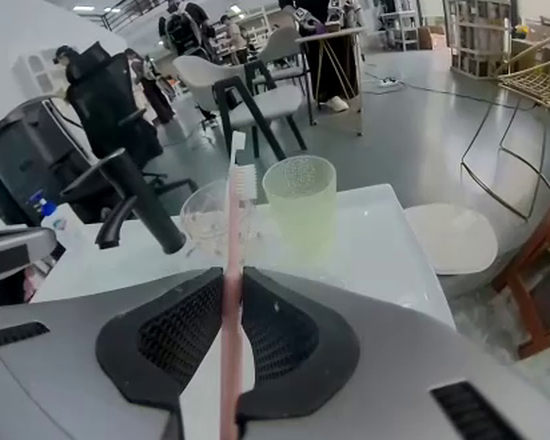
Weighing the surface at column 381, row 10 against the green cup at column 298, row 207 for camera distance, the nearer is the green cup at column 298, row 207.
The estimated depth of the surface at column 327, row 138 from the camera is 4.3 ft.
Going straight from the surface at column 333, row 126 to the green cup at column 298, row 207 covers 4.8 ft.
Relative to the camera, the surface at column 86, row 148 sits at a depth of 3.3 ft.
